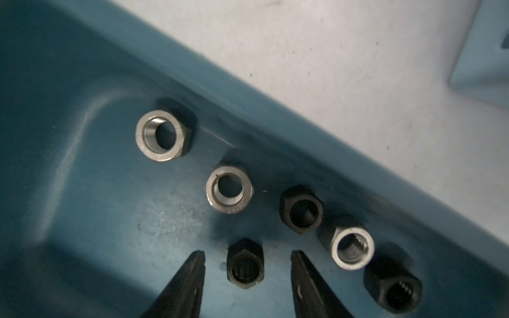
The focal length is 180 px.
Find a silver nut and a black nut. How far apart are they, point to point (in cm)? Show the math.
Silver nut: pixel (347, 241), depth ≈ 10.2 cm
Black nut: pixel (244, 261), depth ≈ 10.4 cm
Difference across the image ≈ 6.0 cm
Depth difference = 10.4 - 10.2 = 0.2 cm
Total distance = sqrt(difference across the image^2 + depth difference^2) = sqrt(6.0^2 + 0.2^2) = 6.0 cm
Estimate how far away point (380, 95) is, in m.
0.097
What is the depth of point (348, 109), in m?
0.097
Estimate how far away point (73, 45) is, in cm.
9.2
